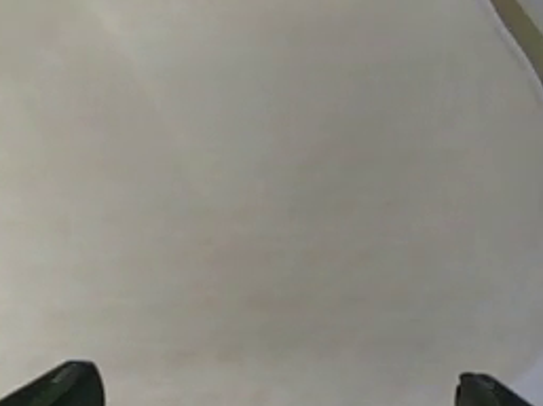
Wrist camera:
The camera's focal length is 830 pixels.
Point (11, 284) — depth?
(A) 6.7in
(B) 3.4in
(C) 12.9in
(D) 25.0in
C
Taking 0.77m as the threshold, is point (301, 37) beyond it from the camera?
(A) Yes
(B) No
B
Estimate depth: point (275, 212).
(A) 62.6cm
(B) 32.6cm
B
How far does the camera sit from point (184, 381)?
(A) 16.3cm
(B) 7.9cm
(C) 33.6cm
C
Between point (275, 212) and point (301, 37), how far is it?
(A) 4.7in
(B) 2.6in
B
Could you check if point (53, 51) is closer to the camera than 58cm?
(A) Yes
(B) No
A
